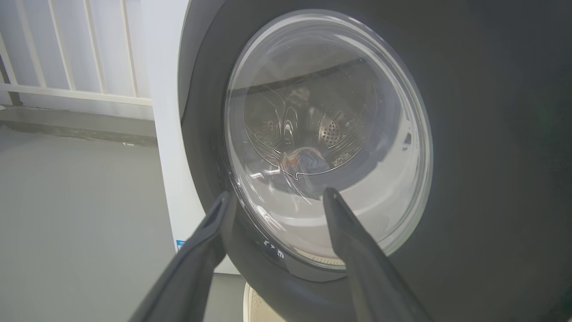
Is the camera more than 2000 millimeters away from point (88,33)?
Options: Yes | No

No

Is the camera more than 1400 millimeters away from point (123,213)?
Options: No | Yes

No

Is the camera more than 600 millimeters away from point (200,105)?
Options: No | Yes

No

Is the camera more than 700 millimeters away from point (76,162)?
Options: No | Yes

Yes

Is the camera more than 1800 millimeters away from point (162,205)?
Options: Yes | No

No

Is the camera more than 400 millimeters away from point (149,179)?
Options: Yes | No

Yes

